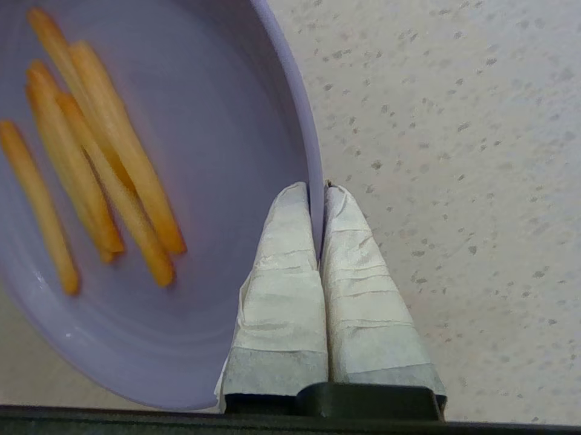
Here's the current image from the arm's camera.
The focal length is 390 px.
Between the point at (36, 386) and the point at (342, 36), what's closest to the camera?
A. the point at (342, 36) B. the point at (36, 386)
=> A. the point at (342, 36)
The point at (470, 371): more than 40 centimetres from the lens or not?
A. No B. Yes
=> A. No
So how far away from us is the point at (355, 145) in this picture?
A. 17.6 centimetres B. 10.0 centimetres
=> A. 17.6 centimetres
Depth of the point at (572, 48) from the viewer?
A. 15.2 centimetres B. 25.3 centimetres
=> A. 15.2 centimetres
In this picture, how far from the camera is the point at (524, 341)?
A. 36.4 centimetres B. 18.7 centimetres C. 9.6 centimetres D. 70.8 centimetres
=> B. 18.7 centimetres
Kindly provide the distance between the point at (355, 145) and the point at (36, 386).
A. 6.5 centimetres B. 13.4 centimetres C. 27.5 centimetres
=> C. 27.5 centimetres
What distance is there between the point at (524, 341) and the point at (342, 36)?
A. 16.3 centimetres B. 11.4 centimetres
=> A. 16.3 centimetres
